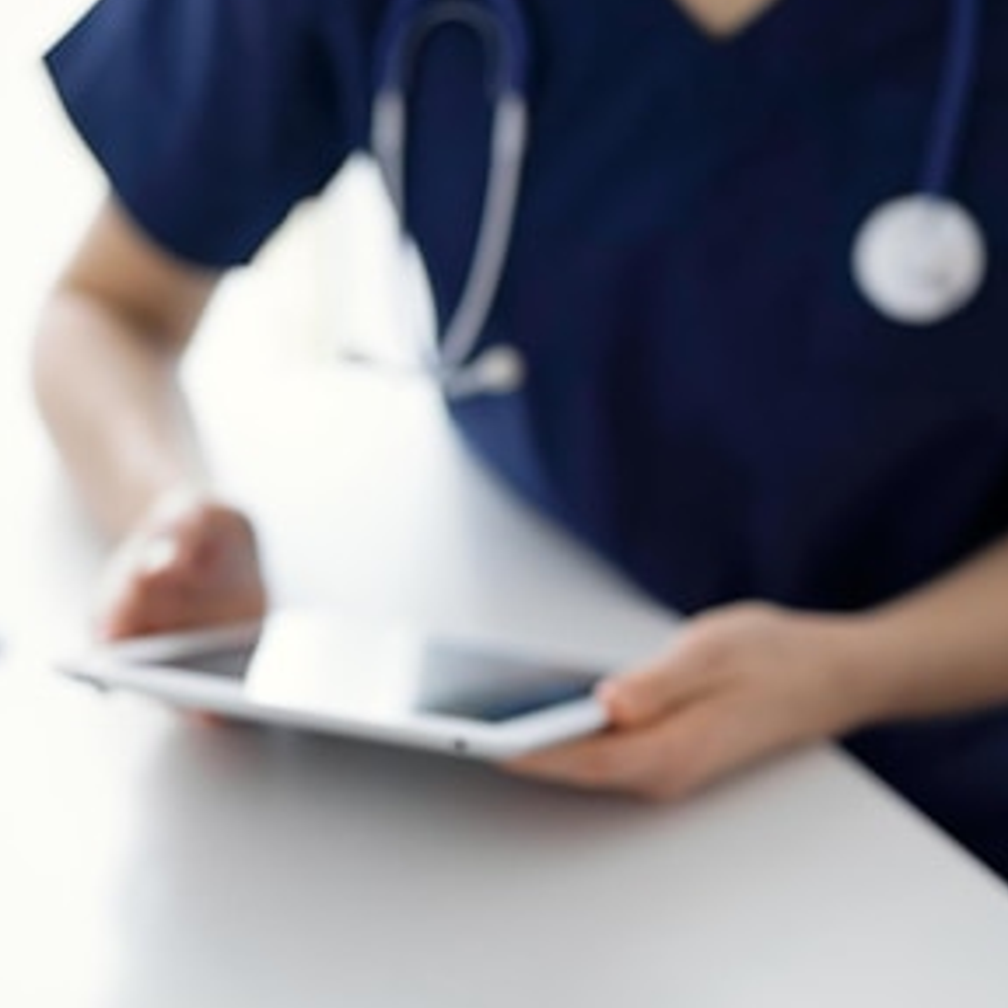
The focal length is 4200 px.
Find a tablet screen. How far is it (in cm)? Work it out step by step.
Pixel: (386, 677)
Edges: (166, 659), (589, 691)
Size in pixels = √((589 - 166)² + (691 - 659)²) = 424 px
Physical size ≈ 16.6 cm
Depth = focal length · physical size / size in pixels = 4200 · 16.6 / 424 = 164.4 cm
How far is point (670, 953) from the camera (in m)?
1.509
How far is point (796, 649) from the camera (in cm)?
169.1
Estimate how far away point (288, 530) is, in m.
1.824
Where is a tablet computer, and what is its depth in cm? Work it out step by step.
Pixel: (355, 680)
Edges: (68, 659), (607, 715)
Size in pixels = √((607 - 68)² + (715 - 659)²) = 542 px
Physical size ≈ 21.0 cm
Depth = focal length · physical size / size in pixels = 4200 · 21.0 / 542 = 162.7 cm
